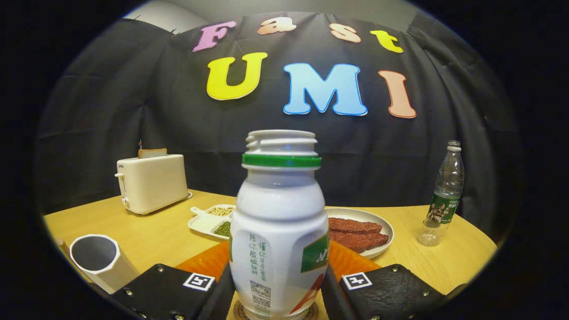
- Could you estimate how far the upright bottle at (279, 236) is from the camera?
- Approximately 0.068 m.
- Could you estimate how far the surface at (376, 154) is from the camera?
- Approximately 0.622 m.
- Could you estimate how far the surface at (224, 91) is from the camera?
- Approximately 0.713 m.
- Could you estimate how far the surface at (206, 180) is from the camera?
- Approximately 0.743 m.
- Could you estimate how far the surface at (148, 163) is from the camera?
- Approximately 0.352 m.
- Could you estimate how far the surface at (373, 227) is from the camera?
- Approximately 0.224 m.
